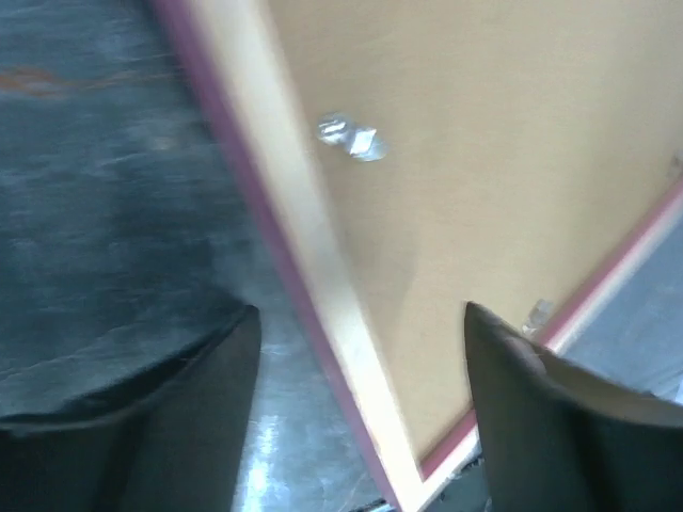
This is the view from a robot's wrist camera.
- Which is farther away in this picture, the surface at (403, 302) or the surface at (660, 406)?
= surface at (403, 302)
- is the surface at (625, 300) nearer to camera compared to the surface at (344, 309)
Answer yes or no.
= no
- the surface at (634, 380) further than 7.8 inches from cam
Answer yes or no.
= yes
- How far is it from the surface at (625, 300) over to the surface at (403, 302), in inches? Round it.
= 11
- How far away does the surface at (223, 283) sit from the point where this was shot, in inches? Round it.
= 6
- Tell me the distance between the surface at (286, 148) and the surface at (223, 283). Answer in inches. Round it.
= 2
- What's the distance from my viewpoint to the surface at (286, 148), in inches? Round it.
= 5
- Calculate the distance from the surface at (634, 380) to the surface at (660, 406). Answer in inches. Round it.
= 19
